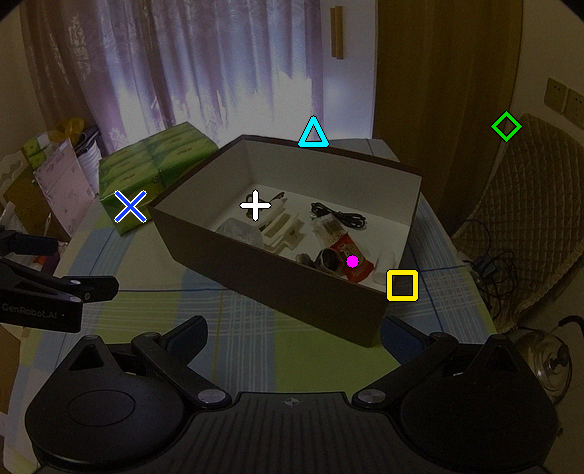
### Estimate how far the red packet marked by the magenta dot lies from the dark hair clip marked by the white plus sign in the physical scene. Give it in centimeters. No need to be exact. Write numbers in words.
twenty-two centimetres

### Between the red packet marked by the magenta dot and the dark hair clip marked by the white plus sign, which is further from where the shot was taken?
the dark hair clip

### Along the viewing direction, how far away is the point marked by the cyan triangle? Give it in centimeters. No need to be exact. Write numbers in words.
one hundred fifty-one centimetres

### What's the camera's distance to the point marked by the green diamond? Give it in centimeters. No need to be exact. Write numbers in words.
sixty-eight centimetres

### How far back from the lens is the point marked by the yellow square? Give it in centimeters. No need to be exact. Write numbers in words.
thirty-eight centimetres

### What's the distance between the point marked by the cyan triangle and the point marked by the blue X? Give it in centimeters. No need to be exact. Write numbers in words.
one hundred thirty centimetres

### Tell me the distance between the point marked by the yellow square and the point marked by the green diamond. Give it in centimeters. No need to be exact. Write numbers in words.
eighty-six centimetres

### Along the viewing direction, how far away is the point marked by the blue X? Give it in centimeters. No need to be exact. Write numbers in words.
forty-seven centimetres

